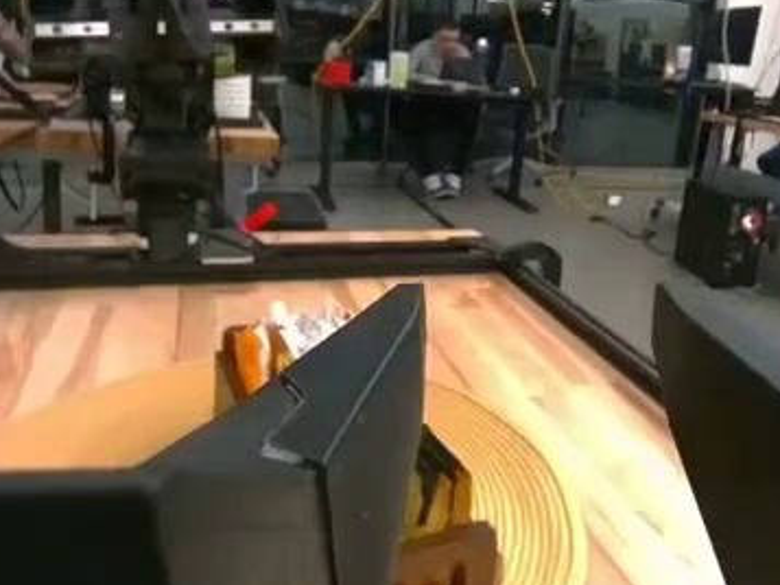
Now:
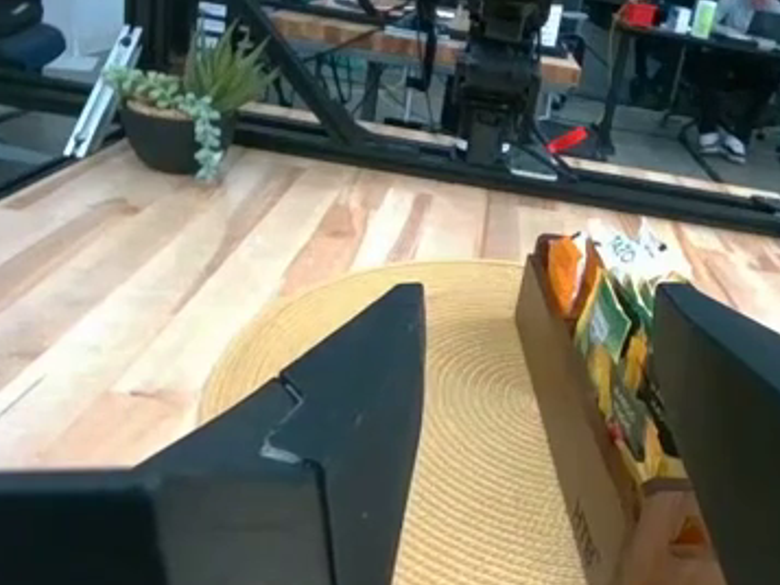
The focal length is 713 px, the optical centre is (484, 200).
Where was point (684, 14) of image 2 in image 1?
[380, 67]
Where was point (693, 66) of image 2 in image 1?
[399, 114]
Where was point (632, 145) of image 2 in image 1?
[354, 199]
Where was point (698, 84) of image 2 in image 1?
[407, 130]
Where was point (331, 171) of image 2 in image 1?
out of view
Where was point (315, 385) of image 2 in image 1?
on the gripper
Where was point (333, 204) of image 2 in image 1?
out of view
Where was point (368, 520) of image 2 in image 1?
on the gripper
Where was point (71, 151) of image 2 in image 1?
out of view
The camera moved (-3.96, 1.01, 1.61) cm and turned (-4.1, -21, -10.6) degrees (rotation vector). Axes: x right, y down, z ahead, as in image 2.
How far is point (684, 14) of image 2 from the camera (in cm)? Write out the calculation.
Match in image 1: (380, 67)
Lens distortion: small
Corrected for the turn = (380, 67) rotated by (4.1, 21, 10.6) degrees = (676, 17)
Shift in x = 676 - 684 = -8 px, too small to triangulate
Depth ~ 405.1 cm
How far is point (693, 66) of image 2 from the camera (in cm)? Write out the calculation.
Match in image 1: (399, 114)
Lens distortion: small
Corrected for the turn = (399, 114) rotated by (4.1, 21, 10.6) degrees = (687, 68)
Shift in x = 687 - 693 = -6 px, too small to triangulate
Depth ~ 449.4 cm
